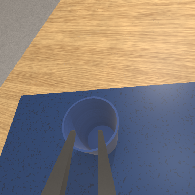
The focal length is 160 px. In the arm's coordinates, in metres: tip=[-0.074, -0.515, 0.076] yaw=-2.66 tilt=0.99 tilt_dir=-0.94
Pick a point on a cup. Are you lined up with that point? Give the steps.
Cup: at (90, 122)
Where the gripper would land, going straight down: (114, 163)
Offset right in the image: about -0.036 m
Offset up in the image: about 0.070 m
Image right, in the arm's axes = (cos(yaw), sin(yaw)) = (cos(-2.66), sin(-2.66)) = (-0.886, -0.463)
Image up, in the arm's axes = (-sin(yaw), cos(yaw)) = (0.463, -0.886)
Move = offset right * image right + offset up * image up = -0.036 * (-0.886, -0.463) + 0.070 * (0.463, -0.886) = (0.064, -0.045) m
Goal = tip + move = (-0.074, -0.515) + (0.064, -0.045) = (-0.010, -0.560) m
Length of the move = sqrt(0.064^2 + (-0.045)^2) = 0.078 m
Lined up (within 0.02 m)? 0.078 >= 0.02, so no
